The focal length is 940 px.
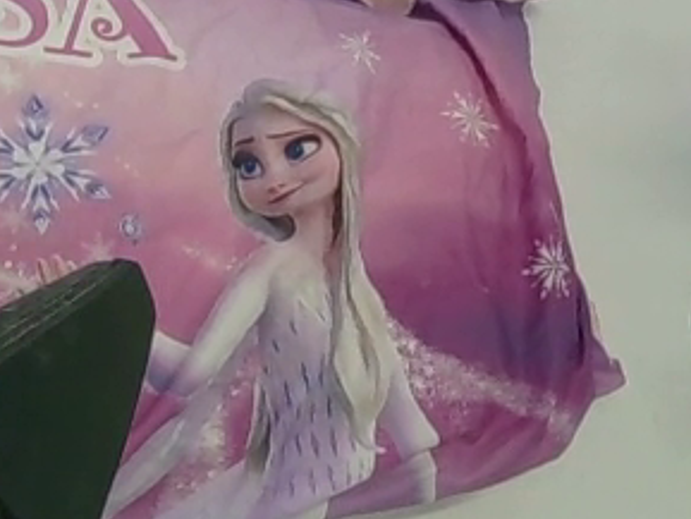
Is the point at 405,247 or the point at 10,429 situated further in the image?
the point at 405,247

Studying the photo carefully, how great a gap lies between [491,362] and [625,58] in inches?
17.07

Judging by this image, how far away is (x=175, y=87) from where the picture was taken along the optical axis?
0.48 m

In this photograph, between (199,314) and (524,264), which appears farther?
(524,264)

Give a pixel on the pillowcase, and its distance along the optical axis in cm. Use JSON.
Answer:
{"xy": [32, 142], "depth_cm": 43.8}

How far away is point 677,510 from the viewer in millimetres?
715

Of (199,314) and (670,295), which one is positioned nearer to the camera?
(199,314)

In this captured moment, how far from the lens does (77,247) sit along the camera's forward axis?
1.429 feet

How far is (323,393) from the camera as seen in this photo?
489 millimetres

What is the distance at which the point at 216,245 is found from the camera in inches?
18.76

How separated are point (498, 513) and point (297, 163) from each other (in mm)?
282

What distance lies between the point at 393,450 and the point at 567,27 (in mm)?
480

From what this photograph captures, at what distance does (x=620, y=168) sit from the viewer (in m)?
0.80

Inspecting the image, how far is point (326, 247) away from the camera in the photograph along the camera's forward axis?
1.610 ft

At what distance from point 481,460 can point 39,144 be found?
288 millimetres

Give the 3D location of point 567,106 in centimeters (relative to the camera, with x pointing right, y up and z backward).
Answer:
(19.2, 13.2, -78.6)

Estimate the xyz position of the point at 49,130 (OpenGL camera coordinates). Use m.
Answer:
(-0.136, 0.060, -0.444)

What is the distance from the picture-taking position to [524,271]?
1.853 ft
